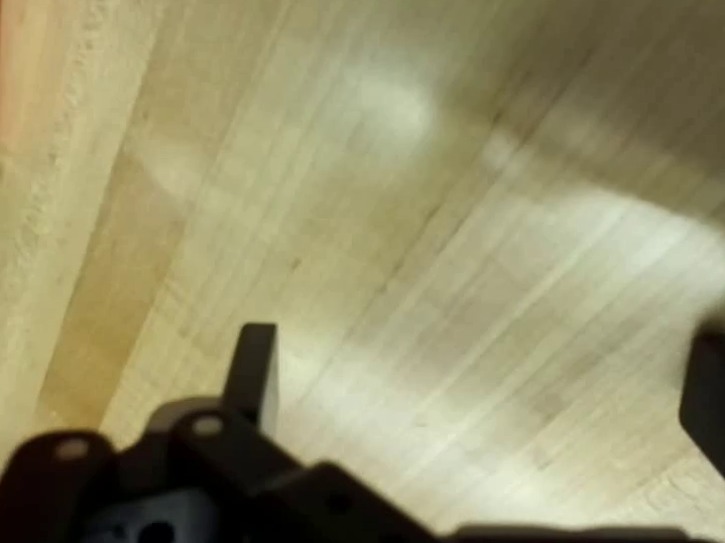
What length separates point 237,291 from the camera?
0.205m

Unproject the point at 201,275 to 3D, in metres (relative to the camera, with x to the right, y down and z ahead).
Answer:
(-0.046, 0.001, 0.208)

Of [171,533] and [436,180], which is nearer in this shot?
[171,533]

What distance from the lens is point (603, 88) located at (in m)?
0.143

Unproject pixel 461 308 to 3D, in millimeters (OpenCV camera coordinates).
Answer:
(24, 9, 179)

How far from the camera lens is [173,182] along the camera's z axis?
196 millimetres

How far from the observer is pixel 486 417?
0.627ft

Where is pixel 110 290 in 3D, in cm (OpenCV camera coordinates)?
(-7.8, 0.6, 22.7)

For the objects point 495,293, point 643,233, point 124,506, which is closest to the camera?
point 124,506

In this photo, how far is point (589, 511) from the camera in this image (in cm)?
19.2

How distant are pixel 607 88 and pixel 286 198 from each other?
0.080 metres

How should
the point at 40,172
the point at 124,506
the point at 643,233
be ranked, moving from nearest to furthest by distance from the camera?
the point at 124,506 < the point at 643,233 < the point at 40,172

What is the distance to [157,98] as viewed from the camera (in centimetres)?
18.6

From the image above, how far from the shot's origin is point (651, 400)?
0.170m

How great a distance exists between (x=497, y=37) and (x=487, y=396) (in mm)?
88

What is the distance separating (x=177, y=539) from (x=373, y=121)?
9.6 centimetres

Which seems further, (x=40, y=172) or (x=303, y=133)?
(x=40, y=172)

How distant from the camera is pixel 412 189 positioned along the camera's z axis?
169 mm

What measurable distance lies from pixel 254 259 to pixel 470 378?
64 millimetres

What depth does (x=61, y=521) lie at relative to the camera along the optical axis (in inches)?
3.53

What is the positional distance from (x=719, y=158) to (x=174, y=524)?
116 mm

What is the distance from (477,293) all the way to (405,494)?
0.244ft
